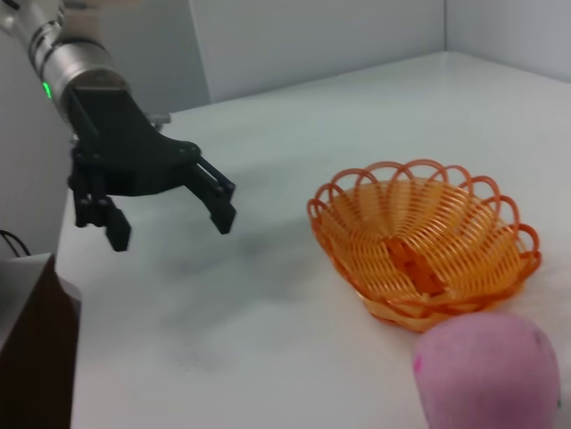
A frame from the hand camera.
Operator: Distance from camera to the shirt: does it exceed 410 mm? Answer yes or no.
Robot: no shirt visible
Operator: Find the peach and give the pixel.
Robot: <490, 370>
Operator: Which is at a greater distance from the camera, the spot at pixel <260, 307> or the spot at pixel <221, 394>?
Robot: spot at pixel <260, 307>
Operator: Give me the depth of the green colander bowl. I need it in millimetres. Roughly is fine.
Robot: no green colander bowl in view
